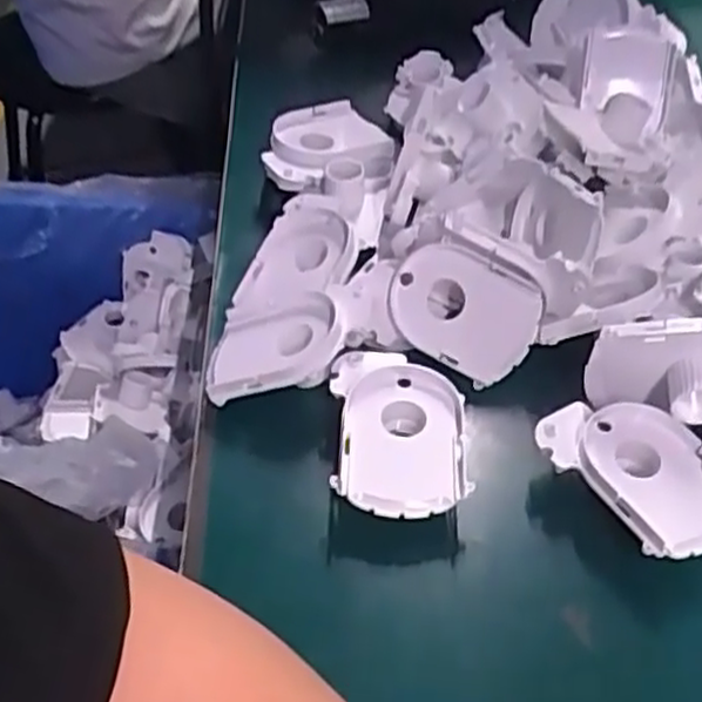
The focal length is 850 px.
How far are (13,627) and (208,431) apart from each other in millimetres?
241

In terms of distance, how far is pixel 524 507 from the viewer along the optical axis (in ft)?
1.428

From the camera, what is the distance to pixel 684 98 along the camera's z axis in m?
0.609

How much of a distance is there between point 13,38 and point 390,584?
1025 millimetres

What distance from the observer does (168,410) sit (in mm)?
767

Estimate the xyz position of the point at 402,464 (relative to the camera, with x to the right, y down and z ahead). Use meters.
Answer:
(0.026, 0.057, 0.425)

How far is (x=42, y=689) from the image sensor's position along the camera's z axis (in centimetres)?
23.5

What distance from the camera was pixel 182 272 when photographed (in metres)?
0.846

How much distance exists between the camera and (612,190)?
1.760ft

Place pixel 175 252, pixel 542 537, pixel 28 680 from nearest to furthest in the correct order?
pixel 28 680 < pixel 542 537 < pixel 175 252

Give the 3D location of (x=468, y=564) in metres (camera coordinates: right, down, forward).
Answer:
(0.059, 0.107, 0.415)

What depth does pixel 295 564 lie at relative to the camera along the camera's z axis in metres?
0.424

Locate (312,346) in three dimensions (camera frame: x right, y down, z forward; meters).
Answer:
(-0.020, -0.002, 0.465)

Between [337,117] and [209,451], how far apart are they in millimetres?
292

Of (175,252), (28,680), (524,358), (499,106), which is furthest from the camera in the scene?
(175,252)

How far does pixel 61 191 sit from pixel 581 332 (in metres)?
0.536

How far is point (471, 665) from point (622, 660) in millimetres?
69

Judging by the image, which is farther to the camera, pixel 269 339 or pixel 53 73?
pixel 53 73

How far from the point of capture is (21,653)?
0.761 feet

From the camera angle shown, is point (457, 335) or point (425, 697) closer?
point (425, 697)

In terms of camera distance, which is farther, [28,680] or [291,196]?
[291,196]

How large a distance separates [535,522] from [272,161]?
0.312 m

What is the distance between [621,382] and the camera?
445mm
